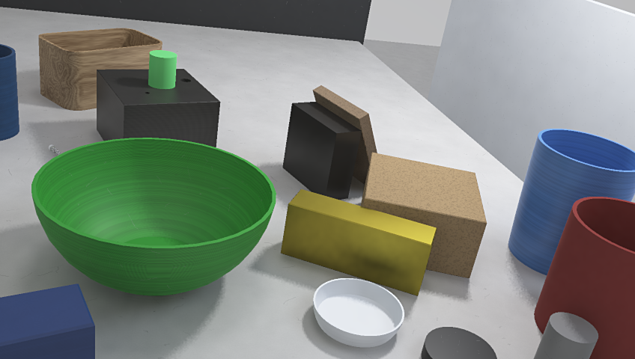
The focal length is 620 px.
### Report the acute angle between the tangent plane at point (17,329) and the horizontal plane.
0 deg

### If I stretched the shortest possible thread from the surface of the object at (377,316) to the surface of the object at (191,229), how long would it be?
58mm

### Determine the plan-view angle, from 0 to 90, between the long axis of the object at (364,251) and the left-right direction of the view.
18 deg

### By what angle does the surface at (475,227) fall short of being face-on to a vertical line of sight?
90 deg

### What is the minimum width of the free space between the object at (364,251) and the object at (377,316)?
22mm

